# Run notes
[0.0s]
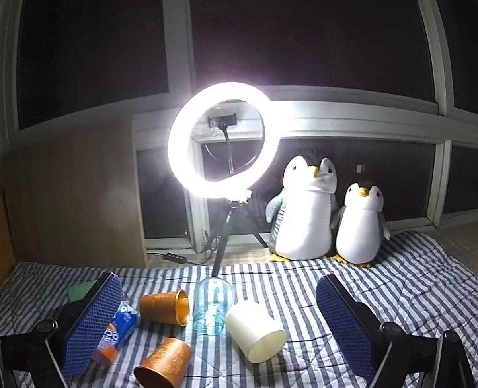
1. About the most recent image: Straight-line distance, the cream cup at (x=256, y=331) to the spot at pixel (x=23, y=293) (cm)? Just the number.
64.9
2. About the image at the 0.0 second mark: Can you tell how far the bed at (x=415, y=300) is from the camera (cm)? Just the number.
39.8
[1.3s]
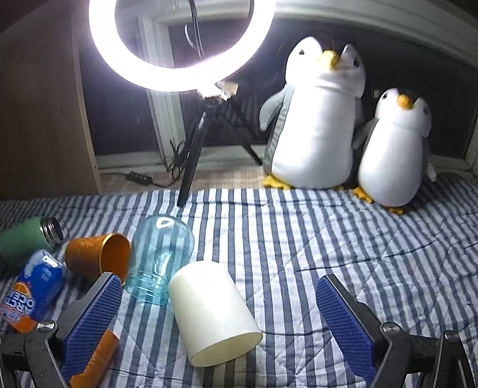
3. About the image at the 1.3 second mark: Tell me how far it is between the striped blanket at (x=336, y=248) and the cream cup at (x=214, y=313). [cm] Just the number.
21.5
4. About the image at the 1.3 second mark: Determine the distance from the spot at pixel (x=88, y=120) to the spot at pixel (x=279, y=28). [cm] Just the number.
49.4
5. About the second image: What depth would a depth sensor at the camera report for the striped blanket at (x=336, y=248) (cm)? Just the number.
33.5
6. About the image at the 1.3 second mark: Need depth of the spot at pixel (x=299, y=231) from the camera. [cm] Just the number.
36.9
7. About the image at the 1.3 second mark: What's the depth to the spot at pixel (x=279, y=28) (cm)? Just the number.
39.4
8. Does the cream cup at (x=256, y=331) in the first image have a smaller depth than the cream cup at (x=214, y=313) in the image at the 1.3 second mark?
No.
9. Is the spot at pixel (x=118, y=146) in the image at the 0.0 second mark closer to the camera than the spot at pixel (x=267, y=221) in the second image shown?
No.
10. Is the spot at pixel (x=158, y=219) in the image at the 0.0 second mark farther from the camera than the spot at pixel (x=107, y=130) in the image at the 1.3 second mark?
Yes.
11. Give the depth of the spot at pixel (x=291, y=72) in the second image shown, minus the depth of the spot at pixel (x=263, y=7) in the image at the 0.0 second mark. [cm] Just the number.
-18.4
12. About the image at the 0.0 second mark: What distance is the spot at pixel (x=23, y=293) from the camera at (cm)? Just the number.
44.7
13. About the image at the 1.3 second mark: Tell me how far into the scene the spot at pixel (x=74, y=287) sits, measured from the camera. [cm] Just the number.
28.6
